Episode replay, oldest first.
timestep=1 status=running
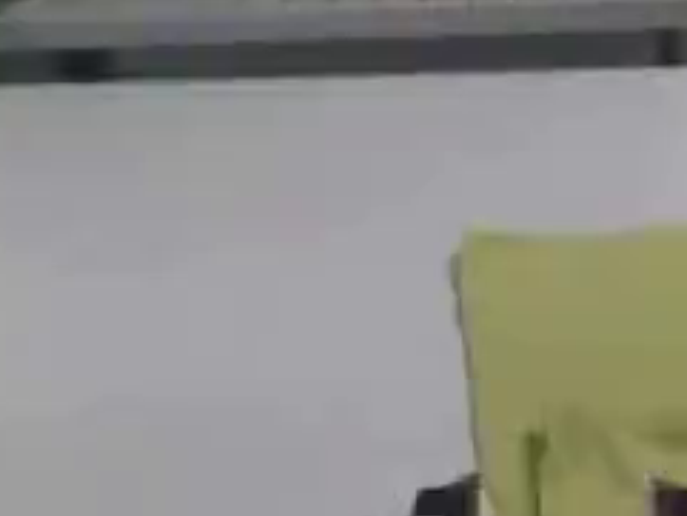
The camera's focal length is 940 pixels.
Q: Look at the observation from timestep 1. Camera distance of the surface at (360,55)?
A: 58.6 inches.
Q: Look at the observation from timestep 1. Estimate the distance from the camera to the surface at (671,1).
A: 41.9 inches.
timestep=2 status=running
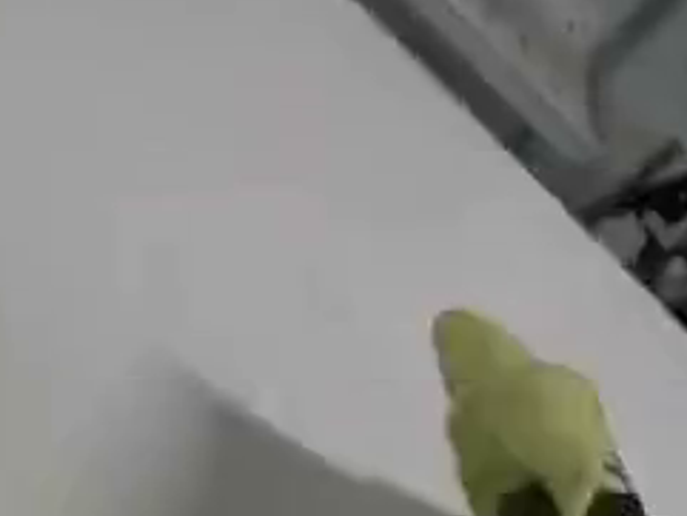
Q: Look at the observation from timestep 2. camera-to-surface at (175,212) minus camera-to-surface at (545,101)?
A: -27.4 inches.
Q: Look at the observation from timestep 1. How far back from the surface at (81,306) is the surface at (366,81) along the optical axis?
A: 9.7 inches.
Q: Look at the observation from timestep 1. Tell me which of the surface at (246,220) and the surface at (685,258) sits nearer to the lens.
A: The surface at (685,258).
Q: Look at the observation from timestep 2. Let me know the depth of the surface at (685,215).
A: 49.7 inches.
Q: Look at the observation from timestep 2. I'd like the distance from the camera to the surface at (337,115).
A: 18.0 inches.
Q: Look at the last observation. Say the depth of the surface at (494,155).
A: 23.1 inches.
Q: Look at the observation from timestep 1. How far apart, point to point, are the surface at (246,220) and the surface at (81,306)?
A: 4.1 inches.
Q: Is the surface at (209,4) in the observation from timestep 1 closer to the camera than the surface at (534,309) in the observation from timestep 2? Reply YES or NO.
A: NO.
